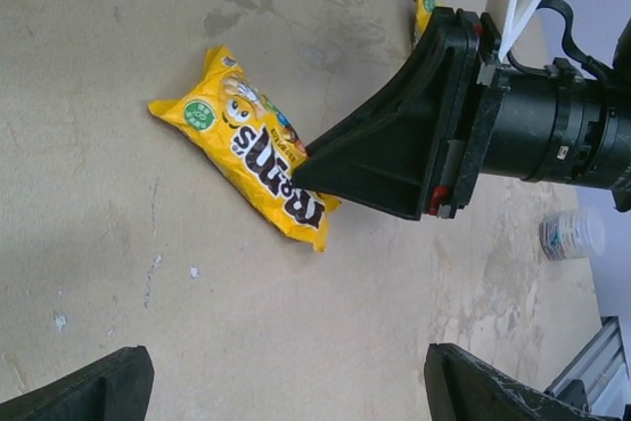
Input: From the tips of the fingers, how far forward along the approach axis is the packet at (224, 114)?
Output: Around 0.157 m to go.
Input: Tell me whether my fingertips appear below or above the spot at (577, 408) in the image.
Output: The fingertips appear above the spot at (577, 408) in the image.
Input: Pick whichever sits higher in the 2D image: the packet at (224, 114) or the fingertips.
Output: In the 2D image, the packet at (224, 114) appears higher than the fingertips.
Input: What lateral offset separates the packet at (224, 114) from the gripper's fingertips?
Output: Roughly 0.040 m to the left.
